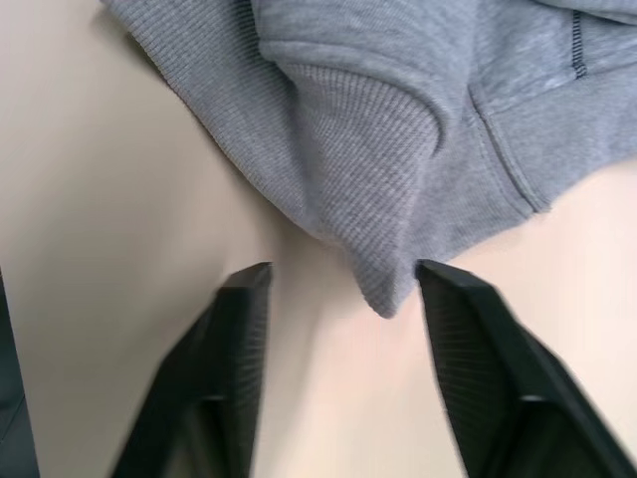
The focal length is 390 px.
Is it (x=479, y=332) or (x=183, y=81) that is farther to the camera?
(x=183, y=81)

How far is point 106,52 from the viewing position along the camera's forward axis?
0.112 metres

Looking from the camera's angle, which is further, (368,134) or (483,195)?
(483,195)

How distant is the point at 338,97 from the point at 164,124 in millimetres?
56

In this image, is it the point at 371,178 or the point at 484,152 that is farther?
the point at 484,152

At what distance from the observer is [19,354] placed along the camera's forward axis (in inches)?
4.14

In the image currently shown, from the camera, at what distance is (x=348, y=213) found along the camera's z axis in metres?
0.094

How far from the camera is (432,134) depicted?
0.294ft

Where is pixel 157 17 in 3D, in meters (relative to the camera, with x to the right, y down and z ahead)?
(-0.040, -0.057, 0.100)

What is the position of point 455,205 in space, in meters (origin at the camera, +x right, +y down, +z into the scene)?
(0.048, -0.011, 0.133)

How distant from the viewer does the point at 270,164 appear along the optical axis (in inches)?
4.41

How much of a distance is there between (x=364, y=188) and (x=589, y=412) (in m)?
0.059

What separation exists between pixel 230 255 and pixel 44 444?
0.236 feet

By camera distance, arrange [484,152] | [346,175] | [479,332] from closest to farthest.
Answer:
[479,332]
[346,175]
[484,152]

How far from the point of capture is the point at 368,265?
0.314 ft

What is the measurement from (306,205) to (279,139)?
2.1cm

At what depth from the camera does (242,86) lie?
0.111 m

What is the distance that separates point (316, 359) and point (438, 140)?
0.080 m

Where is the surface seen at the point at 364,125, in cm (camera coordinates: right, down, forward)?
(1.2, -2.6, 9.0)

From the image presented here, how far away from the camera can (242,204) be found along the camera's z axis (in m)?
0.121

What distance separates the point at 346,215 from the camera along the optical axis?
3.70 inches

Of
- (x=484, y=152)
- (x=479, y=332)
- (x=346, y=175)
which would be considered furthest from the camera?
(x=484, y=152)

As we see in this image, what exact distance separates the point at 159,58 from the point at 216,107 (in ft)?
0.062
